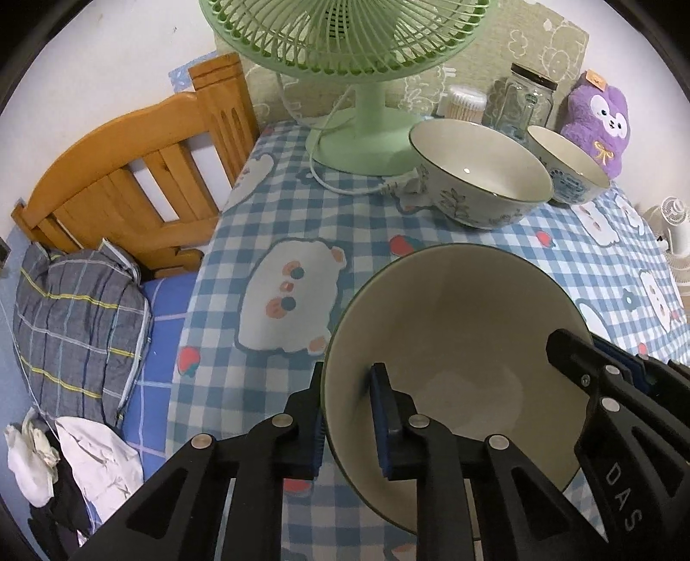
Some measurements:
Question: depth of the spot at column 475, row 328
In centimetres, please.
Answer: 13.7

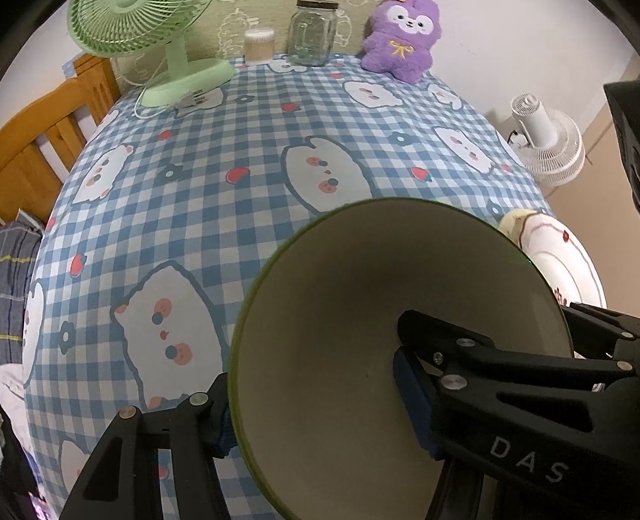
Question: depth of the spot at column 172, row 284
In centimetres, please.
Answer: 16.9

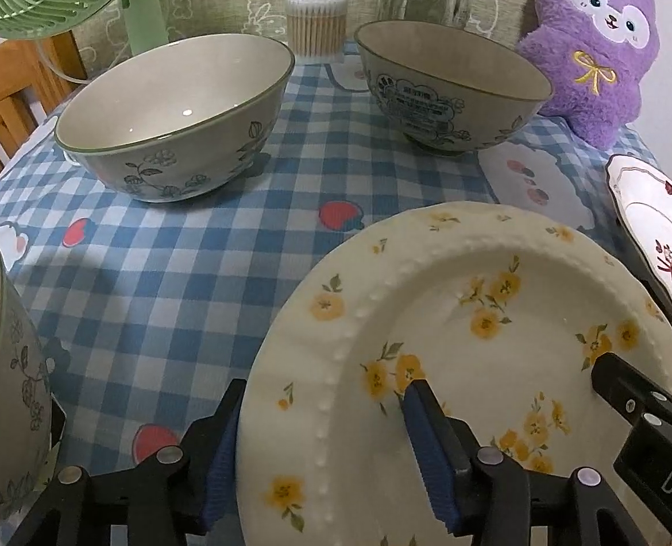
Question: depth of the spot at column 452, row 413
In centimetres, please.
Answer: 12.4

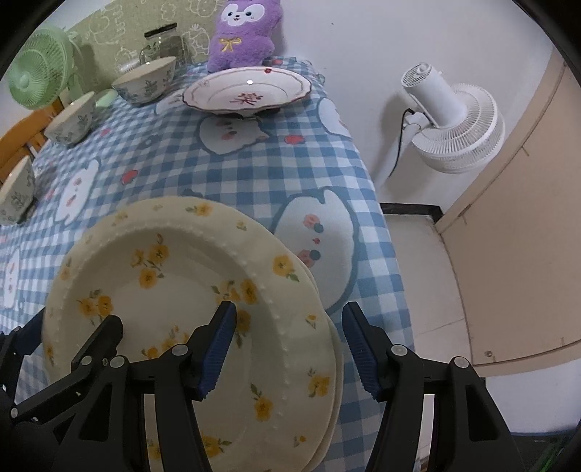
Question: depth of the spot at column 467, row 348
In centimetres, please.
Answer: 80.2

